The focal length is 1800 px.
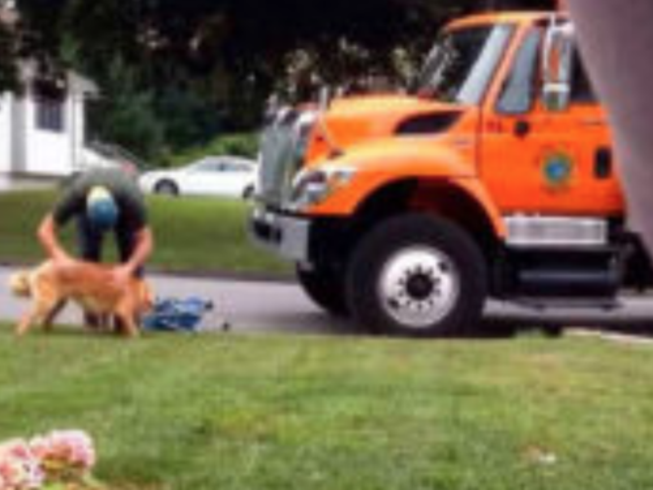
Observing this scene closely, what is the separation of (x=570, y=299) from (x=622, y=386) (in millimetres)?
4110

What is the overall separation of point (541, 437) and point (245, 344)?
464cm

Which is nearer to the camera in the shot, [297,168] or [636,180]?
[636,180]

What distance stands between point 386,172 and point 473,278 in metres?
0.98

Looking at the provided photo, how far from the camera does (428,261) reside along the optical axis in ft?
41.8

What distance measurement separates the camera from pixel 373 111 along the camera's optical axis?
13416mm

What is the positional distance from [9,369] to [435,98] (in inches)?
208

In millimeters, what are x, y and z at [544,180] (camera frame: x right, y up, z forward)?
(1577, 468, 13048)

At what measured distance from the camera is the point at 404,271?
41.9 feet

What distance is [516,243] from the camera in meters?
13.0

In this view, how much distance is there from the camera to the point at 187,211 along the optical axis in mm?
36859

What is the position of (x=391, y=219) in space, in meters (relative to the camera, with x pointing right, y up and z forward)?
(0.47, 0.18, 13.00)

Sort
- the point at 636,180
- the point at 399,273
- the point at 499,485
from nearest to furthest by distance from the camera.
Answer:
the point at 636,180, the point at 499,485, the point at 399,273

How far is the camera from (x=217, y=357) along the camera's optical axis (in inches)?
403

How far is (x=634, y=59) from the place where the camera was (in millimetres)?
763

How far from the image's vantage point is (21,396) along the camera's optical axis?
25.9ft

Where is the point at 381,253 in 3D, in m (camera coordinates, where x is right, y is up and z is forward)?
(0.39, -0.06, 12.80)

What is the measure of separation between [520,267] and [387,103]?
1625 mm

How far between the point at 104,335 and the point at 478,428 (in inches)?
194

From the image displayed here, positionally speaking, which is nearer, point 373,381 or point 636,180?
point 636,180

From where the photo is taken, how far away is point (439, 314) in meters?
12.8

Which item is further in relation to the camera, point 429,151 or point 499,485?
point 429,151

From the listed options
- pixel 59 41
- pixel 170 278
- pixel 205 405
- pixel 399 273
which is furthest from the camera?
pixel 59 41
